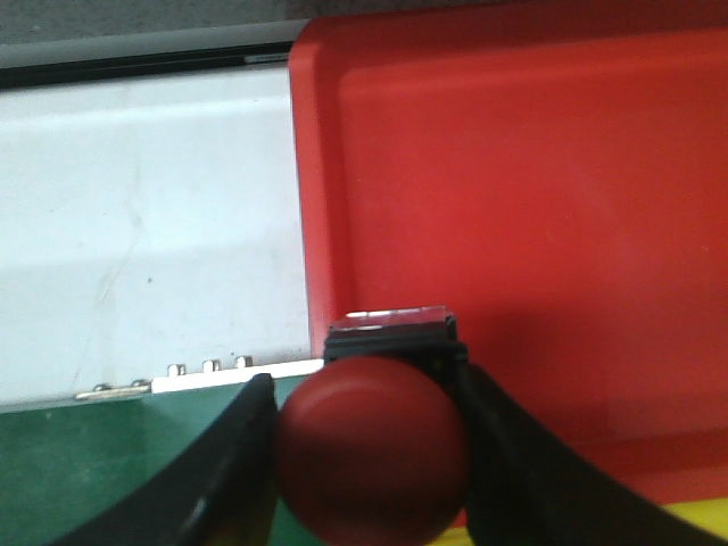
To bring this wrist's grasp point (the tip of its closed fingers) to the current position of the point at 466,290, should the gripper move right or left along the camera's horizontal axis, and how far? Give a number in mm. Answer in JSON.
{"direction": "right", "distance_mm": 50}

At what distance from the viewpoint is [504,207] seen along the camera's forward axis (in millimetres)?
289

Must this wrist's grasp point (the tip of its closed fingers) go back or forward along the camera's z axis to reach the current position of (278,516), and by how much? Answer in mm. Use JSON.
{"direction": "forward", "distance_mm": 91}

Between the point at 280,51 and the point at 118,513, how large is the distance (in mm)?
277

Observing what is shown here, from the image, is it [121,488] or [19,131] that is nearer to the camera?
[121,488]

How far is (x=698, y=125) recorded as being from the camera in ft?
0.96

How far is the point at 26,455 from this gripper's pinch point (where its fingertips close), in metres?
0.16

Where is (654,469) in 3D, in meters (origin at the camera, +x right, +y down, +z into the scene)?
(0.129, 0.093, 0.253)

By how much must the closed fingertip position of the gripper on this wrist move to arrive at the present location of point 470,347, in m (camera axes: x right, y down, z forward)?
(0.050, 0.011, 0.161)

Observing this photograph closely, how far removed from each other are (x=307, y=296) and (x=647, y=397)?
0.17 meters

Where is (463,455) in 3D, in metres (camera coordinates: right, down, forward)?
(0.016, 0.033, 0.096)

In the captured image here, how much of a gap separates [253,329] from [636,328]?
0.630 ft

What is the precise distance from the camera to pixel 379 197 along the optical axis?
29.2 centimetres

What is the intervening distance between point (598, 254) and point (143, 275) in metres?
0.23

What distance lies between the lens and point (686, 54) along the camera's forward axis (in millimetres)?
300

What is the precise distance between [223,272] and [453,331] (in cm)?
19.7

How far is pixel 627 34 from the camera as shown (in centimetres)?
29.6

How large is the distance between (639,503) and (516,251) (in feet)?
0.74

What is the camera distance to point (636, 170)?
0.954 feet

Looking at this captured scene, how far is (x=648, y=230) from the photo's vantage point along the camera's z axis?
0.29m

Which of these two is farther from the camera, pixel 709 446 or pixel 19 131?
pixel 19 131

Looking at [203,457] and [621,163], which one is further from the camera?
[621,163]

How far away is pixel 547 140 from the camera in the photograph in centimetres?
29.4

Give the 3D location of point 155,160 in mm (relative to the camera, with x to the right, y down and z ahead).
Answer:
(-115, -54, 303)

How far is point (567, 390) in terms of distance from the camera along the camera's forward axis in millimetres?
274

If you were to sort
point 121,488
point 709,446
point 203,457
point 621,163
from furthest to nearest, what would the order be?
point 621,163, point 709,446, point 121,488, point 203,457

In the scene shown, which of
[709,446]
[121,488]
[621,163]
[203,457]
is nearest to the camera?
[203,457]
